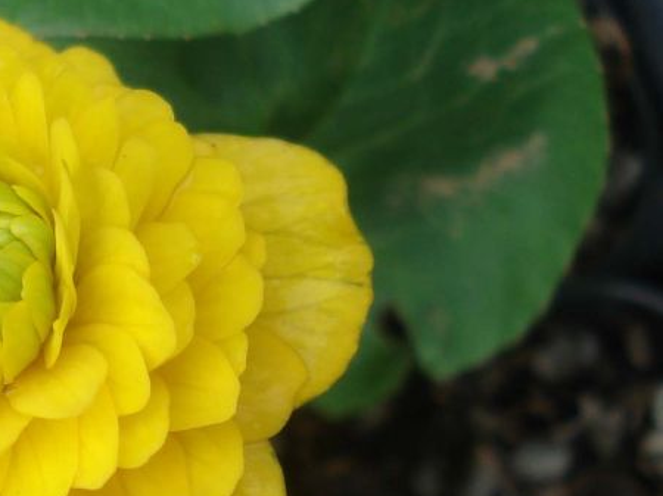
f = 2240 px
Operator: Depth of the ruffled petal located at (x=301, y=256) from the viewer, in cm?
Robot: It's 12 cm away.
